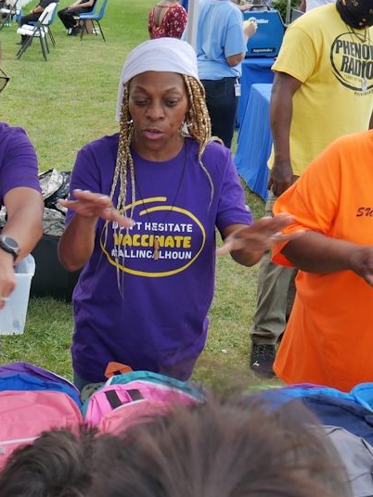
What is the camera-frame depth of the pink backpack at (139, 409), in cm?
196.7
